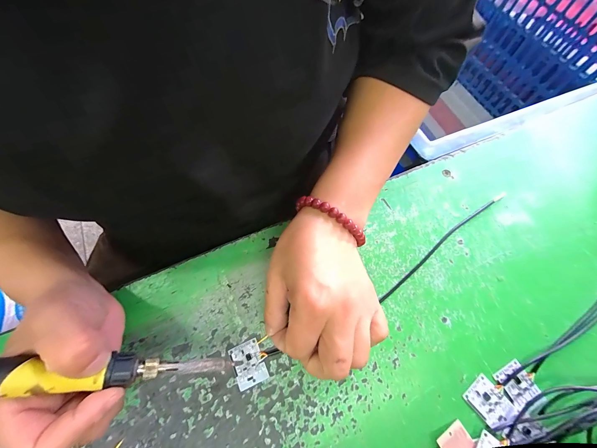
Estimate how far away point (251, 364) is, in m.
0.209
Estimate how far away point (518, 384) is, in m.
0.203
